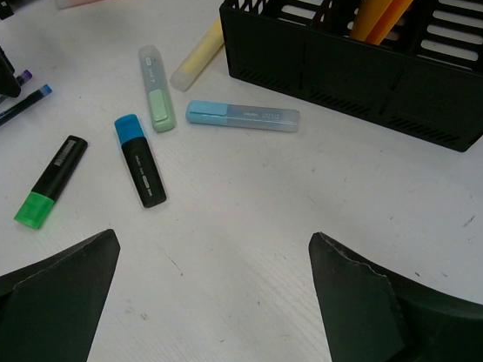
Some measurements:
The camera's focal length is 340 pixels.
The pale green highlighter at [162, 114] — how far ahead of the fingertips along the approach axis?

21.5 cm

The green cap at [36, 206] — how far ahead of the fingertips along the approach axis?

12.5 cm

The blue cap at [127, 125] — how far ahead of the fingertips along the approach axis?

20.5 cm

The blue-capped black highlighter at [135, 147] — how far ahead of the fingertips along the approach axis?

17.8 cm

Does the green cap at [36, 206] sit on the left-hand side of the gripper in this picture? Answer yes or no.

Yes

